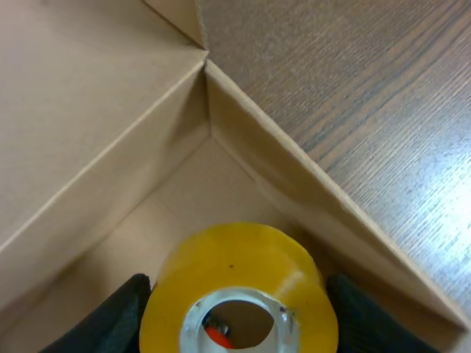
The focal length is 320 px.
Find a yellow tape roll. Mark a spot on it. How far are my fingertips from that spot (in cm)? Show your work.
Where the fingertips would meet: at (238, 290), depth ≈ 9.5 cm
Yellow tape roll: at (239, 255), depth ≈ 7.5 cm
Forward = object depth - fingertip depth = 7.5 - 9.5 = -2.0 cm
Right of the fingertips ≈ 0.1 cm
Down from the fingertips ≈ -1.5 cm
Distance = √(forward² + right² + down²) = √((-2.0)² + 0.1² + (-1.5)²) = 2.5 cm
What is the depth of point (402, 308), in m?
0.14
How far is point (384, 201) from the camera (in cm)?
21.5
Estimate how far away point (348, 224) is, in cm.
12.6
